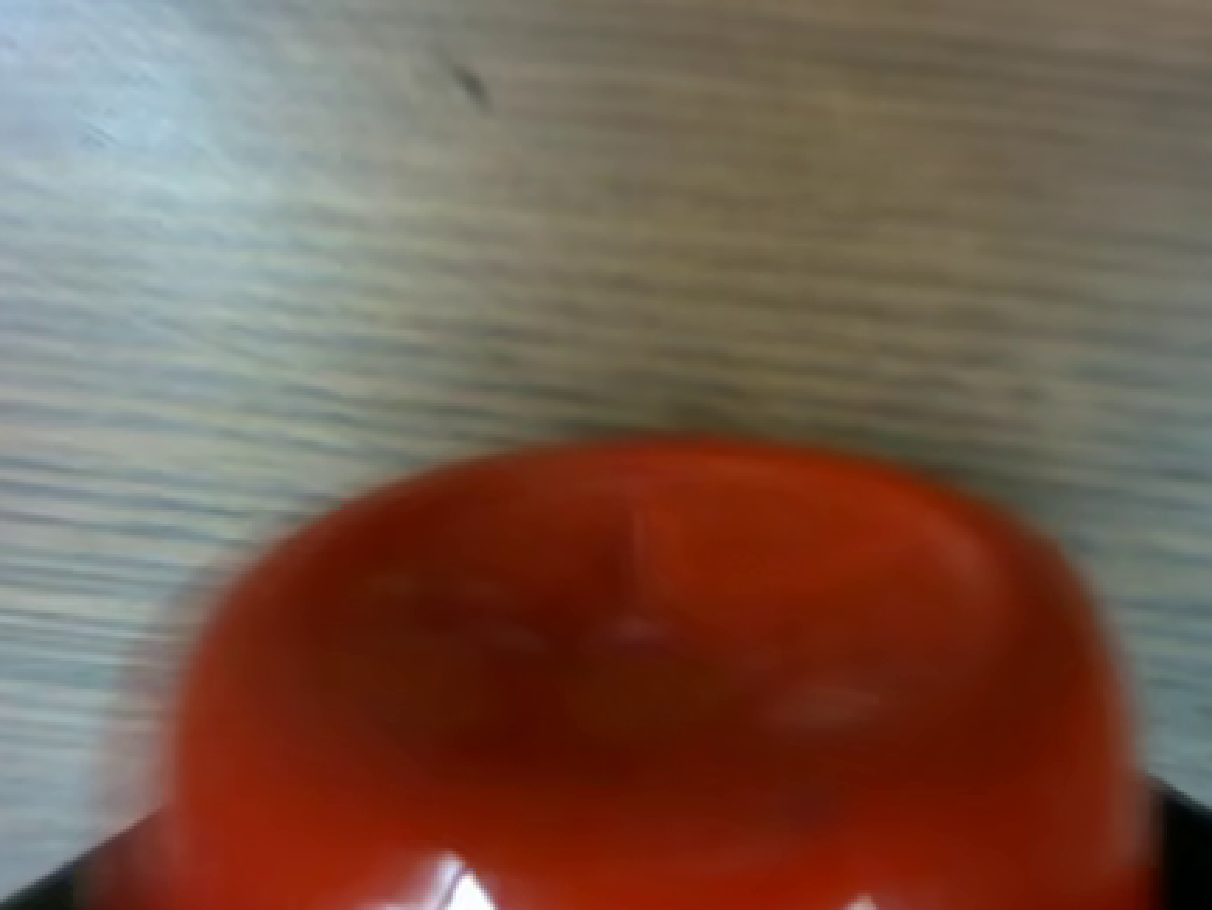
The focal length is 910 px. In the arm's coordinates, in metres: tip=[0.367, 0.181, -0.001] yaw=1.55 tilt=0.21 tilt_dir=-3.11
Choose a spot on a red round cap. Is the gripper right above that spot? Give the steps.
Red round cap: at (647, 712)
Spot straight below the gripper: (689, 806)
Offset right in the picture ≈ -0.003 m
Offset up in the picture ≈ 0.017 m
Picture right, in the arm's axes = (cos(yaw), sin(yaw)) = (cos(1.55), sin(1.55)) = (0.021, 1.000)
Picture up, in the arm's axes = (-sin(yaw), cos(yaw)) = (-1.000, 0.021)
Move = offset right · picture right + offset up · picture up = -0.003 · (0.021, 1.000) + 0.017 · (-1.000, 0.021) = (-0.017, -0.003) m
New position = tip + move = (0.367, 0.181) + (-0.017, -0.003) = (0.350, 0.178) m
Length of the move = √((-0.017)² + (-0.003)²) = 0.017 m
Lined up (within 0.02 m)? 0.017 < 0.02, so yes
